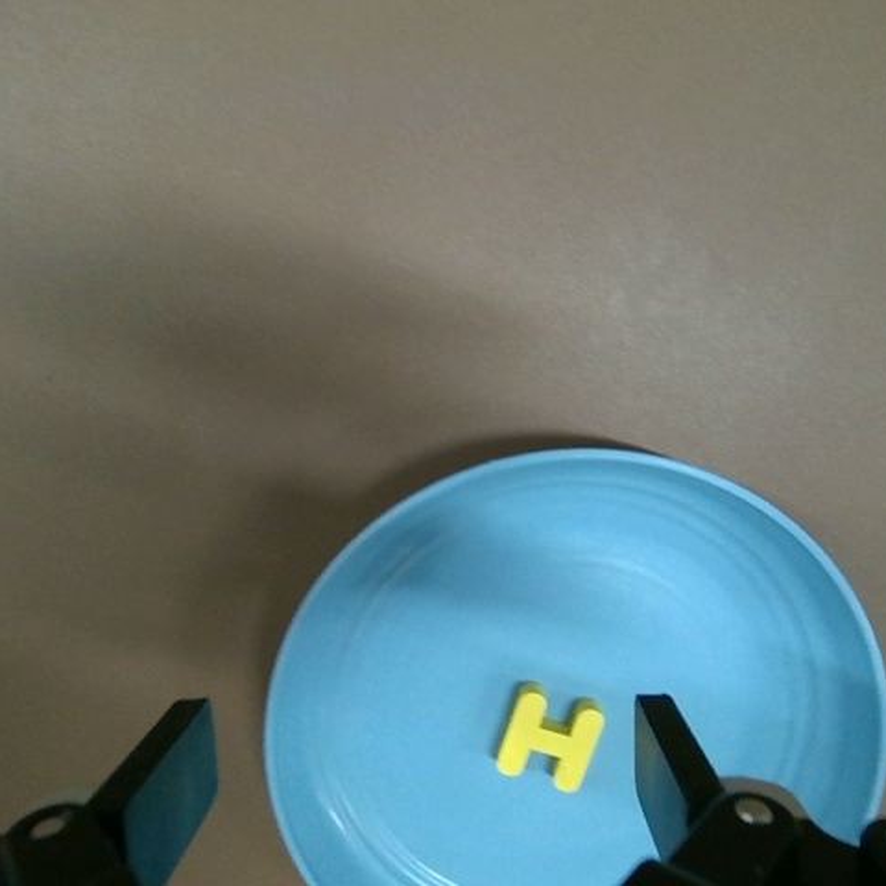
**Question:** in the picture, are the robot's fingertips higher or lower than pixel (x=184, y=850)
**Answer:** higher

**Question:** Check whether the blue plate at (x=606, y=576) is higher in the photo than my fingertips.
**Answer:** yes

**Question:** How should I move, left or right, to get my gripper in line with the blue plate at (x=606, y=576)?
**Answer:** right

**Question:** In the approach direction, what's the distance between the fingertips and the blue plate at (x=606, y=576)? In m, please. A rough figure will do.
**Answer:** 0.07 m

